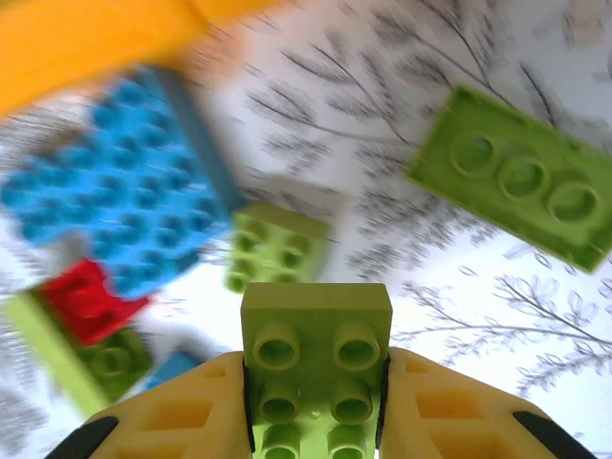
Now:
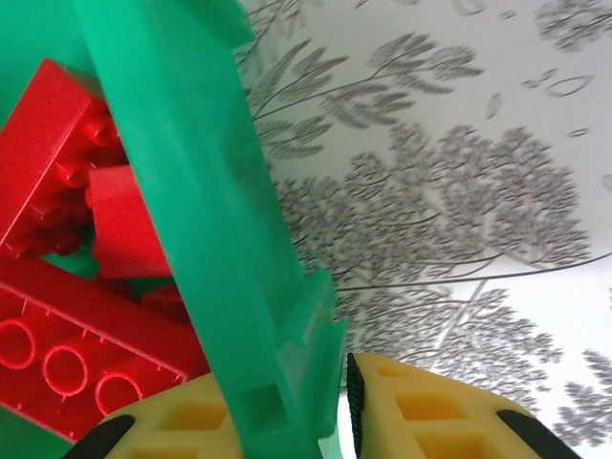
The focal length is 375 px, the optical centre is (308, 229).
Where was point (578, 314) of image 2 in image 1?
out of view
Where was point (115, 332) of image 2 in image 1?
moved
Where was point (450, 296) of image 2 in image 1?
out of view
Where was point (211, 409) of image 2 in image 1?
on the gripper
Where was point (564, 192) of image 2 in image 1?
out of view
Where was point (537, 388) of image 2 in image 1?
out of view
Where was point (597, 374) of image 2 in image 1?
out of view
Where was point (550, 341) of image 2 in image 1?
out of view
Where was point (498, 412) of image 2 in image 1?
on the gripper
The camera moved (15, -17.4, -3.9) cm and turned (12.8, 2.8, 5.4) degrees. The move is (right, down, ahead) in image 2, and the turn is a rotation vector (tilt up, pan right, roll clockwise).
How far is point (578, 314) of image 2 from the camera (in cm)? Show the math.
Same point in image 1: out of view, so can't triangulate
Depth ≈ 11.5 cm
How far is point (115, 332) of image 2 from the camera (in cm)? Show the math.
Same point in image 1: it moved, so can't triangulate
Depth ≈ 9.0 cm
